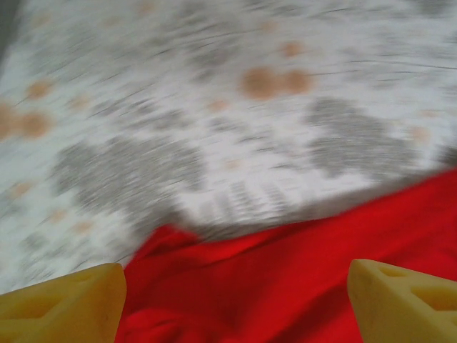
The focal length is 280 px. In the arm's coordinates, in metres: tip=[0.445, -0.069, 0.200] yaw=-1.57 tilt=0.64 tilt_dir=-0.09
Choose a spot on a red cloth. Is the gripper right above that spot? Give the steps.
Red cloth: at (272, 285)
Where the gripper would land: (224, 241)
Offset right in the picture ≈ 0.042 m
Offset up in the picture ≈ -0.038 m
Picture right, in the arm's axes = (cos(yaw), sin(yaw)) = (cos(-1.57), sin(-1.57)) = (0.001, -1.000)
Picture up, in the arm's axes = (-sin(yaw), cos(yaw)) = (1.000, 0.001)
Move = offset right · picture right + offset up · picture up = 0.042 · (0.001, -1.000) + (-0.038) · (1.000, 0.001) = (-0.038, -0.042) m
Goal = tip + move = (0.445, -0.069) + (-0.038, -0.042) = (0.407, -0.111) m
Distance to move = √((-0.038)² + (-0.042)²) = 0.057 m
Lined up (within 0.02 m)? 0.057 ≥ 0.02, so no
